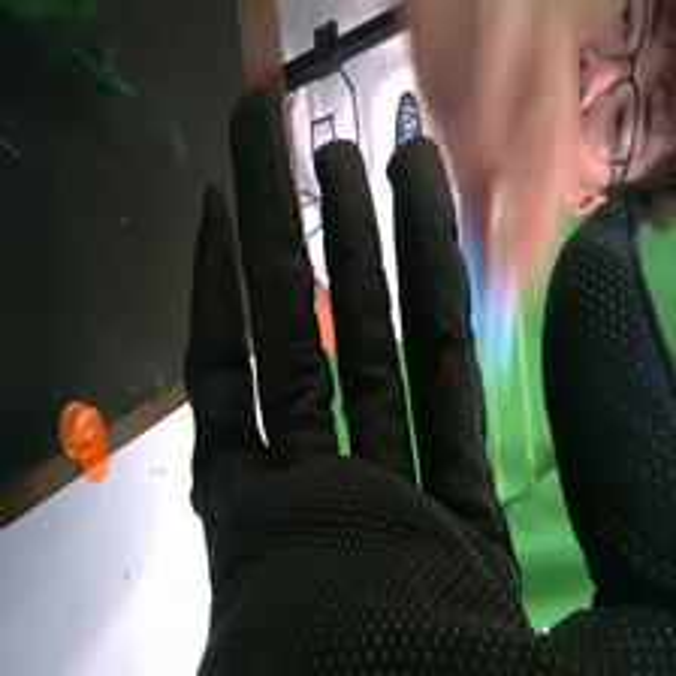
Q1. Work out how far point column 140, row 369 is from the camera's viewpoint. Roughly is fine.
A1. Its depth is about 17 cm.

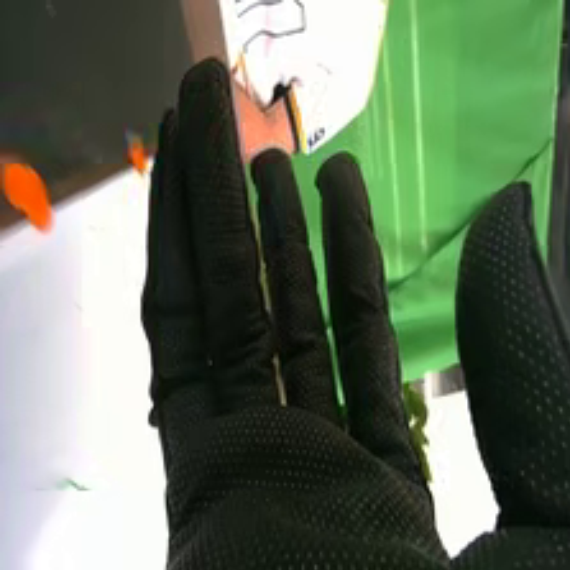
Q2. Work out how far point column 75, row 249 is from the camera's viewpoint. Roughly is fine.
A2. Its depth is about 16 cm.

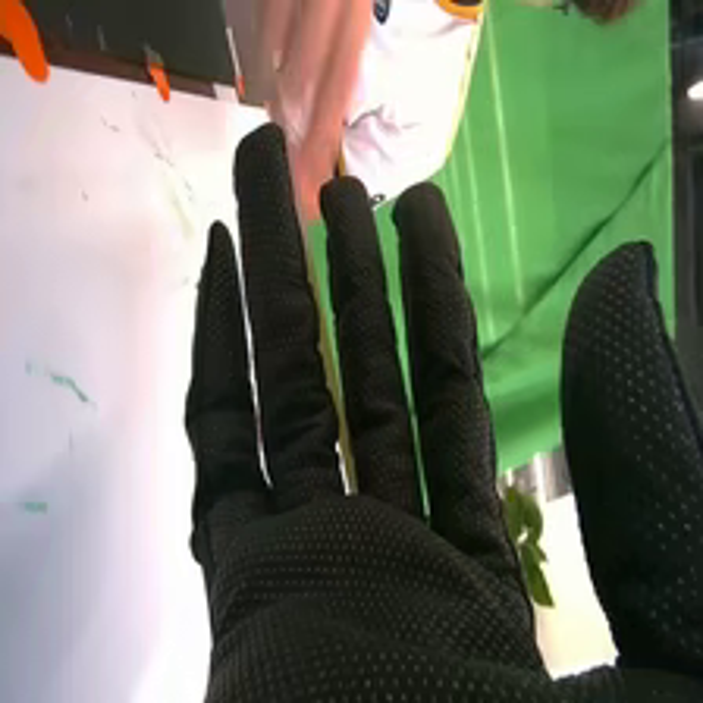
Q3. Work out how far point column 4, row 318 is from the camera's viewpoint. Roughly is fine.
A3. Its depth is about 12 cm.

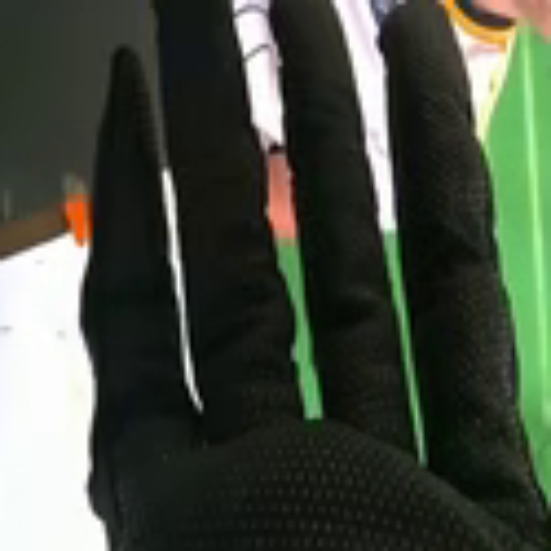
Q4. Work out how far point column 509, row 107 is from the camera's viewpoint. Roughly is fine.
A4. Its depth is about 122 cm.

